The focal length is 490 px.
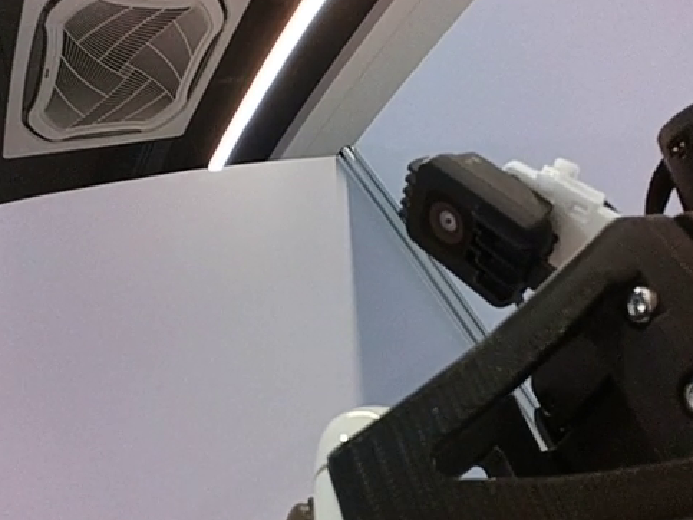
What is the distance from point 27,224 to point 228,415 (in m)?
0.341

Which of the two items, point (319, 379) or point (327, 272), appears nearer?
point (319, 379)

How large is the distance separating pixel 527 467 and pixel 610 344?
0.194 feet

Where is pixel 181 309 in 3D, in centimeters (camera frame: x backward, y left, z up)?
(-58.3, 20.6, -6.0)

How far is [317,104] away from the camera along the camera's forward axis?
2830mm

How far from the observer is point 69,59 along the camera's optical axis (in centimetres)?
159.1

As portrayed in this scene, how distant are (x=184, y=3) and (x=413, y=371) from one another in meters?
1.738

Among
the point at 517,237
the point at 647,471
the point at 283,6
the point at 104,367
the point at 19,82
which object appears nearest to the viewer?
the point at 647,471

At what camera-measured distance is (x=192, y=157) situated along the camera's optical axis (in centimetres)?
268.2

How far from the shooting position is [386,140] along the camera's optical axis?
912 mm

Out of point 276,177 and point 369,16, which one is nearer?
point 276,177

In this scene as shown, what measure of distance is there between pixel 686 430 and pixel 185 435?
0.516 metres

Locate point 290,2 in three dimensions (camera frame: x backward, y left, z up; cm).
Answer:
(-206.8, 27.5, 120.5)

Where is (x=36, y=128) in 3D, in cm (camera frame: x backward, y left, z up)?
(-174.7, 132.2, 56.0)

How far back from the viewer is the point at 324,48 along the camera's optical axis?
98.58 inches

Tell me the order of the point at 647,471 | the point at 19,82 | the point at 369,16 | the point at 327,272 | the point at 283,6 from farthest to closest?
the point at 369,16, the point at 283,6, the point at 19,82, the point at 327,272, the point at 647,471

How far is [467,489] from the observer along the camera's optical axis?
0.065 metres

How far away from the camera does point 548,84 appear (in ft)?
2.229

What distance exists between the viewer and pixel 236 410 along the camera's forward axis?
0.549 metres

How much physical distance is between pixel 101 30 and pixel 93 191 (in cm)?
139.4

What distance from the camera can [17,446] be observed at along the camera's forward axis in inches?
15.19

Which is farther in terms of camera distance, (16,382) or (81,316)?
(81,316)

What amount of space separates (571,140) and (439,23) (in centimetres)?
184.0
